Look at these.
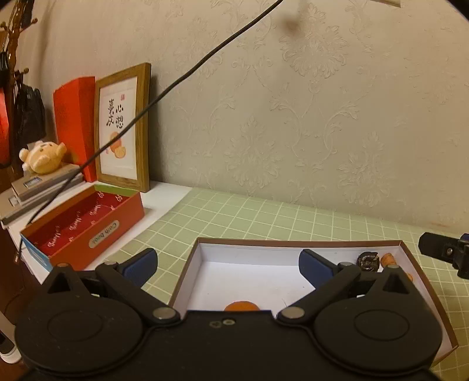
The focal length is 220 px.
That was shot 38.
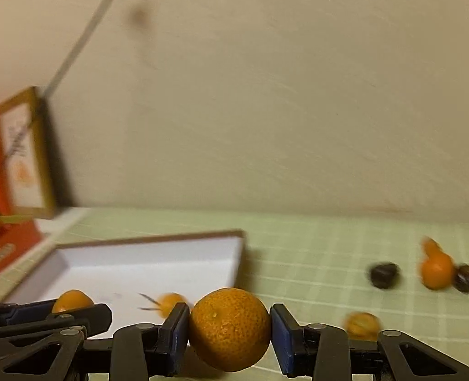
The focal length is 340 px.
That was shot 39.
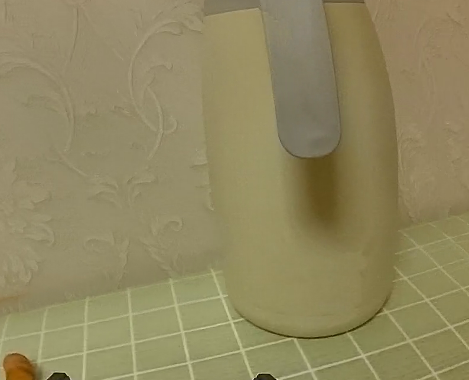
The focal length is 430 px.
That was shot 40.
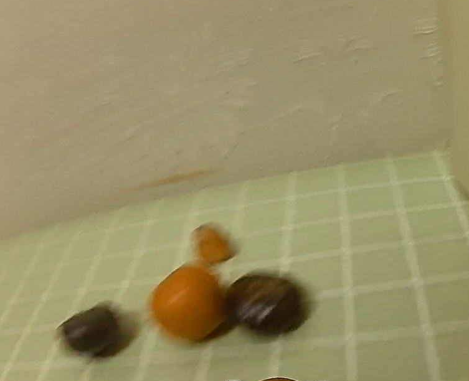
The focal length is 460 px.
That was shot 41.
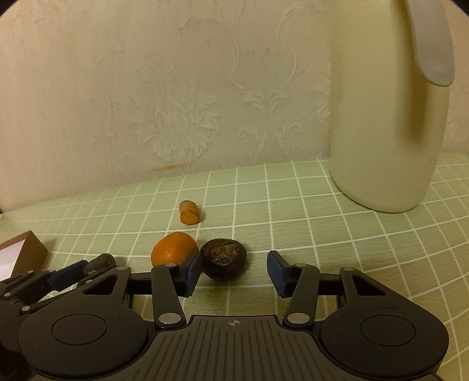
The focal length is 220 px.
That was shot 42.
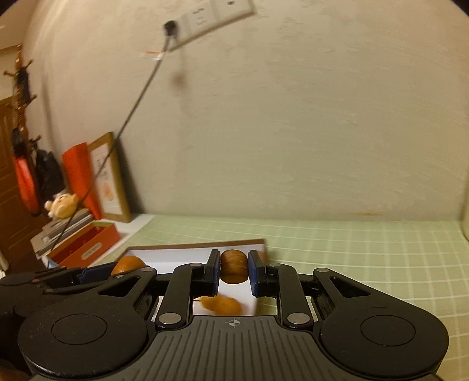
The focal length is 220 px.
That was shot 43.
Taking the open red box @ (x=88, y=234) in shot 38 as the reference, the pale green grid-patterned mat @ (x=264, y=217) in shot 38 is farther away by 11.6 cm.
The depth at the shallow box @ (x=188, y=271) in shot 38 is 25.1 cm.
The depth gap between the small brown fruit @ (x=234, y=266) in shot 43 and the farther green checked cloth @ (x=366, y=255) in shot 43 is 19.4 cm.
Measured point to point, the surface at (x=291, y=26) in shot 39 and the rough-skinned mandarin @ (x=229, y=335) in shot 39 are 46.8 cm apart.
